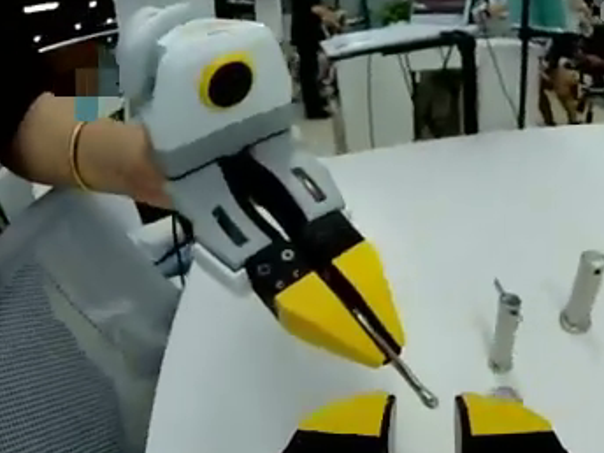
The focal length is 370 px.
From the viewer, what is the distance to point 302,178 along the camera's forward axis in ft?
0.609

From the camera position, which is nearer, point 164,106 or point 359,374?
point 164,106

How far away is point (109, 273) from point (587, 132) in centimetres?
73.0

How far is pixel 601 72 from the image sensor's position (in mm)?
1614

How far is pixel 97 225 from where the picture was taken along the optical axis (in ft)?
1.076

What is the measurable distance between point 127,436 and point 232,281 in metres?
0.217

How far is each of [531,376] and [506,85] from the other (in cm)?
192.6

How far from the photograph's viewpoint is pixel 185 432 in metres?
0.229

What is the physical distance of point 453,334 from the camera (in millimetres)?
245

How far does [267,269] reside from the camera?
154 millimetres

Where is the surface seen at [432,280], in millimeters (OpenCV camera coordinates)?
(110, 46, 300)

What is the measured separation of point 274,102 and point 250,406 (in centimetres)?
19.6

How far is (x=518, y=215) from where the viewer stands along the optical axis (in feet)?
1.127

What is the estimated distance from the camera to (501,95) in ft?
5.572

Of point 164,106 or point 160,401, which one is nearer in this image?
point 164,106

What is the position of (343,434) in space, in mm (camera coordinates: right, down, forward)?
(8, 54, 85)

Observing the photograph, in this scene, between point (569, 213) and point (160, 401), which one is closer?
point (160, 401)

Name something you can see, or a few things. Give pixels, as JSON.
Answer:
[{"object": "cotter pin", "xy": [413, 378]}]
